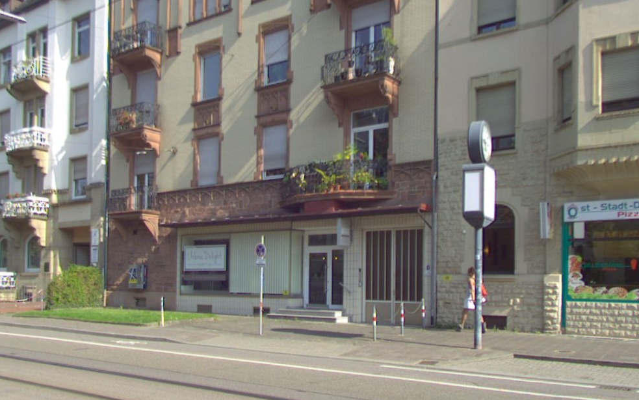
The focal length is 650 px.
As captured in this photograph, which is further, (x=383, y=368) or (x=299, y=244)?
(x=299, y=244)

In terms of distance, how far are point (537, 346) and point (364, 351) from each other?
157 inches

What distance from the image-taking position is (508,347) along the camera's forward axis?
608 inches

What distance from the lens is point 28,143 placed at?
33.4m

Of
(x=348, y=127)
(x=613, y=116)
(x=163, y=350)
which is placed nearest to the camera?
(x=163, y=350)

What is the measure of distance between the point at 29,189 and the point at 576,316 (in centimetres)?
2740

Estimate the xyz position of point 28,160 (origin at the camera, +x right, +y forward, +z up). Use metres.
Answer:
(-15.44, 33.39, 2.11)

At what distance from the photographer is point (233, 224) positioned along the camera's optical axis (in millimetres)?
24404

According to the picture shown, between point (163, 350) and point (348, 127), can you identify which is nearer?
point (163, 350)

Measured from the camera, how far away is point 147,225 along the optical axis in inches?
1075

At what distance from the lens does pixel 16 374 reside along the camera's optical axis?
9.23m

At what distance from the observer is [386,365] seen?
44.7 ft

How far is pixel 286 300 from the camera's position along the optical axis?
23.3 metres

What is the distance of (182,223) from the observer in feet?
87.6

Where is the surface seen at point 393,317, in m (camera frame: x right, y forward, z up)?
(2.39, 21.20, -3.71)

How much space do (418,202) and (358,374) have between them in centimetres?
1036

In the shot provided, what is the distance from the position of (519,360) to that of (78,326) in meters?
13.8

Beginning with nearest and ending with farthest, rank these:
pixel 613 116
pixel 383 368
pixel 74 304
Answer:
pixel 383 368 < pixel 613 116 < pixel 74 304

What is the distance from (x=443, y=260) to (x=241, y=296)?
8.34m

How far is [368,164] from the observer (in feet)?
71.0

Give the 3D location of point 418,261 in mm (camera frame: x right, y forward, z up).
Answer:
(3116, 20968, -1906)

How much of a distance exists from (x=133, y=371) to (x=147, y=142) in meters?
18.4

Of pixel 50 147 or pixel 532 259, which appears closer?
pixel 532 259
